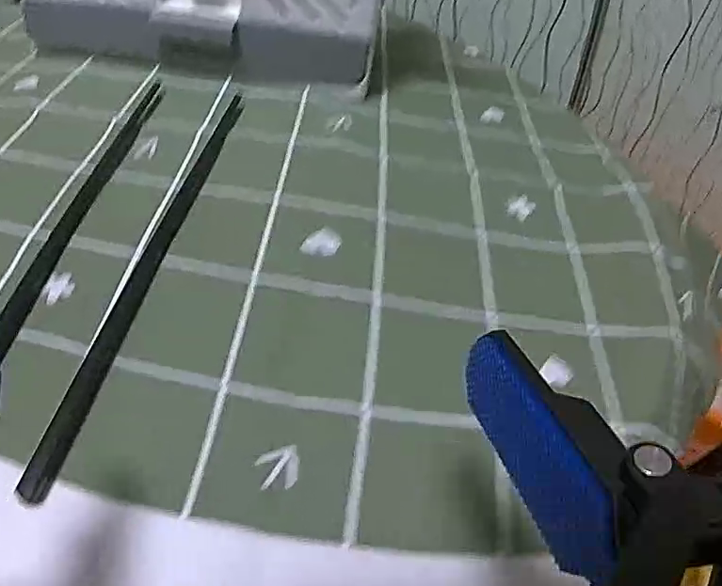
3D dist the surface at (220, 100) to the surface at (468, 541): 0.262 m.
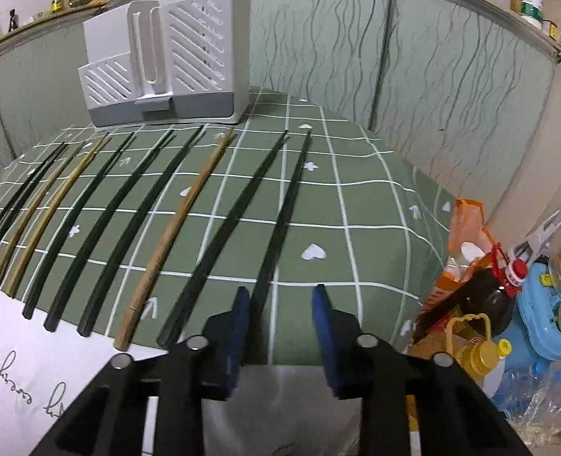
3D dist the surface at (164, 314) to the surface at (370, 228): 0.149 m.
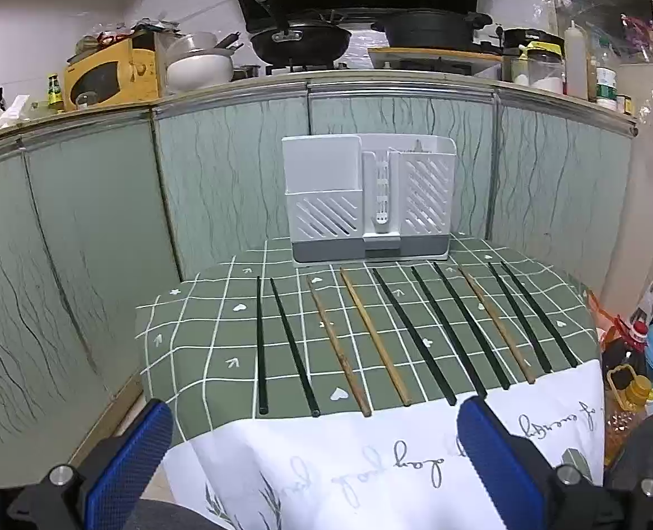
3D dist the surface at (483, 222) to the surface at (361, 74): 0.470 m.
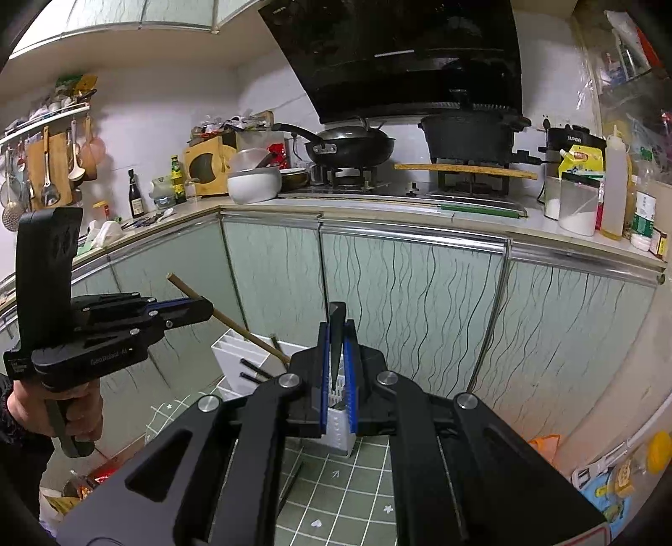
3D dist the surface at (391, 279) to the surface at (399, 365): 0.270 m.
